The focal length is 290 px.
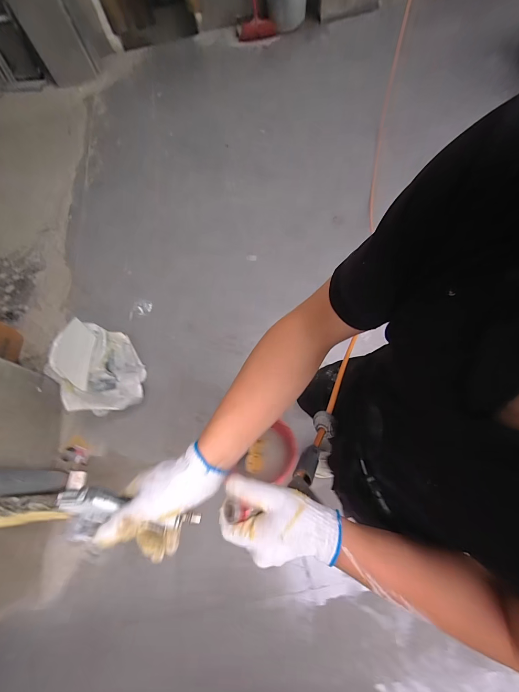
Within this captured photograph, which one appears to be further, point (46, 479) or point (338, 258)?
point (338, 258)

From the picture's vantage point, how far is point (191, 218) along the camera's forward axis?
5.846 ft

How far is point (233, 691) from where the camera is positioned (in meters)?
1.108

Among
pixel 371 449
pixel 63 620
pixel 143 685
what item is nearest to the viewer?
pixel 371 449

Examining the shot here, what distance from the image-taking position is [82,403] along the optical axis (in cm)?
135.1

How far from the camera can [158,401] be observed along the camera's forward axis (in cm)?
145.9

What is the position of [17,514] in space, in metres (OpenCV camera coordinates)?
(-0.940, 0.651, 1.131)

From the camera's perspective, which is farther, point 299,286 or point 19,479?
point 299,286

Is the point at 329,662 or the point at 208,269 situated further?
the point at 208,269

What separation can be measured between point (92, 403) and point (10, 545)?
0.611 metres

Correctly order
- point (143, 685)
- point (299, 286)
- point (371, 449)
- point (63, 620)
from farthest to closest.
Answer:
point (299, 286) → point (63, 620) → point (143, 685) → point (371, 449)

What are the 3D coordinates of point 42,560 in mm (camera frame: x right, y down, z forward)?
(-968, 954, 1299)

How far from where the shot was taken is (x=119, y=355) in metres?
1.348

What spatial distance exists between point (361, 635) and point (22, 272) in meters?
2.589

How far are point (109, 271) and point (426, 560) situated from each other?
1910 millimetres

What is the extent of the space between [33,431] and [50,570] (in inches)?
24.46

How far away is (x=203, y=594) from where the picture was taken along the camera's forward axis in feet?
3.944

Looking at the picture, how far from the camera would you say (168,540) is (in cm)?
39.5

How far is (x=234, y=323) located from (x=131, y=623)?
139.0 centimetres

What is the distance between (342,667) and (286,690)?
22.9 cm

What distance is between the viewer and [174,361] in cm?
158.7

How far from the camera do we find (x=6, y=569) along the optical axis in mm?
1157

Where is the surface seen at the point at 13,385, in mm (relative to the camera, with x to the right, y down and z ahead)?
(-1088, 175, 1289)
